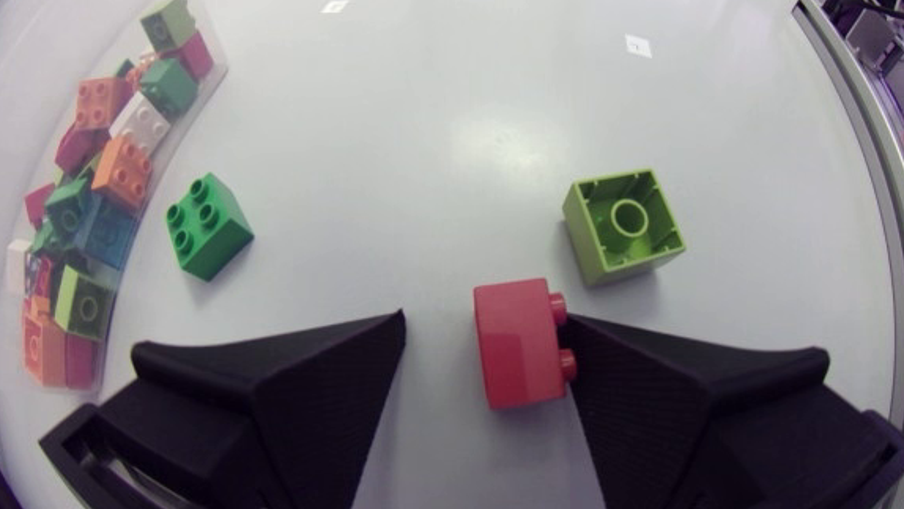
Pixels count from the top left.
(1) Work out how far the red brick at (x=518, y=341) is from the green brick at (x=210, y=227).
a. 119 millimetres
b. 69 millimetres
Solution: a
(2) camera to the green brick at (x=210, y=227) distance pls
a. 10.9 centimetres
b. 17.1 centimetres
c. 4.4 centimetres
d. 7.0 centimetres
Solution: a
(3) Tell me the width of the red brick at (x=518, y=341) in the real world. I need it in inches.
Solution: 0.8 inches.
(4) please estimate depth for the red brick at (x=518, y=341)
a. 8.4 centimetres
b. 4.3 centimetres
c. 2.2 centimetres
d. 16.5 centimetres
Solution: a
